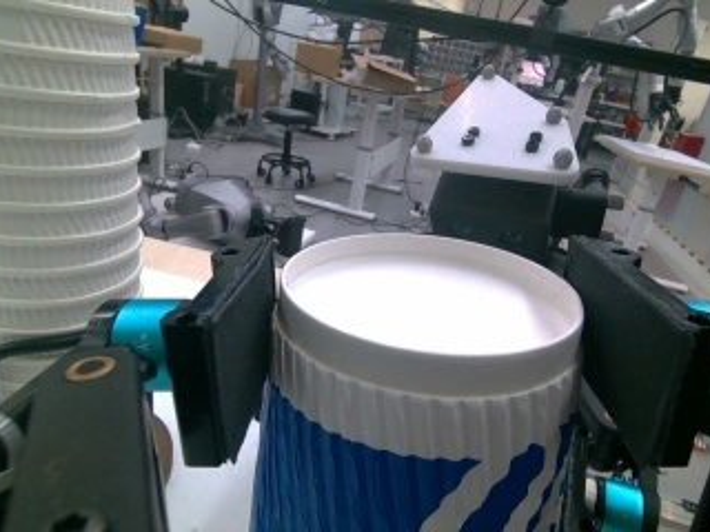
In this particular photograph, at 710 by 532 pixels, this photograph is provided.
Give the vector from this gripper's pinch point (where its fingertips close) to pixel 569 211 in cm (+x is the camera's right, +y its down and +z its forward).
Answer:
(5.9, -2.6, 4.9)

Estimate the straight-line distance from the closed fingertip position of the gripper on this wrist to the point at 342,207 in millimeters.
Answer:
2743

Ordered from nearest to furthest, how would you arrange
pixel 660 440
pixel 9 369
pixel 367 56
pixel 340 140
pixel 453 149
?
1. pixel 660 440
2. pixel 453 149
3. pixel 9 369
4. pixel 367 56
5. pixel 340 140

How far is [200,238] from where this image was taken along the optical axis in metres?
1.986

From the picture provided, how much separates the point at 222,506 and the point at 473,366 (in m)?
0.282

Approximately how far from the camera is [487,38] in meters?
0.917

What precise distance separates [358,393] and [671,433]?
47mm

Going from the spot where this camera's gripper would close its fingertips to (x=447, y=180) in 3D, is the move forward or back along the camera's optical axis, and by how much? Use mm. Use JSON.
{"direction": "forward", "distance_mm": 53}

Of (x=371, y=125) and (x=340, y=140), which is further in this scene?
(x=340, y=140)

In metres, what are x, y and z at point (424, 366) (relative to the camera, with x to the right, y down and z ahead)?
(0.010, 0.015, 0.071)

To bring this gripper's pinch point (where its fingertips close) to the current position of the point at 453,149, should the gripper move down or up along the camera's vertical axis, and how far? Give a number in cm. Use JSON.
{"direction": "up", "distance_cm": 4.6}

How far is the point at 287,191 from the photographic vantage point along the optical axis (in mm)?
2996

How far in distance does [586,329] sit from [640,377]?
0.019m

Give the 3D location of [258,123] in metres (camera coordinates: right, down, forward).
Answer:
(-0.799, -1.191, 4.042)

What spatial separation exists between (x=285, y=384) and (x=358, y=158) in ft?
8.945

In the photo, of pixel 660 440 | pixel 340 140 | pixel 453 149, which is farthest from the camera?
pixel 340 140

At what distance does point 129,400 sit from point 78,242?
17.5cm

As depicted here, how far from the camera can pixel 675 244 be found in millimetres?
3034

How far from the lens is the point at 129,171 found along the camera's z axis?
0.226 m

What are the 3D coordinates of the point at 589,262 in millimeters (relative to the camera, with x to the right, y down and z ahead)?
(47, -1, 95)

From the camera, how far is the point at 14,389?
0.225 m

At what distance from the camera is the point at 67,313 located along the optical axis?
22.0 centimetres

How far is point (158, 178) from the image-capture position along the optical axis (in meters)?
2.633

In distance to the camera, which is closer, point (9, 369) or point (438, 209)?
point (438, 209)

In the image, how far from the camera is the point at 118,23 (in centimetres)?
19.4

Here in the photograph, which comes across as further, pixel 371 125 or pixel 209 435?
pixel 371 125
